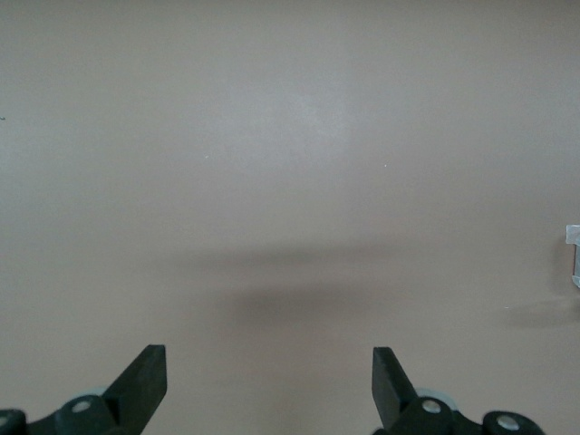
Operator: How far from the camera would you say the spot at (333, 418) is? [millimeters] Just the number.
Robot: 591
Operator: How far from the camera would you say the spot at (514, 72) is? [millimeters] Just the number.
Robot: 525
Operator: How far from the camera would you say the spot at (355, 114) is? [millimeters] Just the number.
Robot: 533
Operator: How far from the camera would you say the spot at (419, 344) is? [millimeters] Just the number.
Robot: 575
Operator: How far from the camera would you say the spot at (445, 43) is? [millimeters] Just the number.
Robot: 520
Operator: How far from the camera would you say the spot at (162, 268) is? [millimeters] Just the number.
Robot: 561
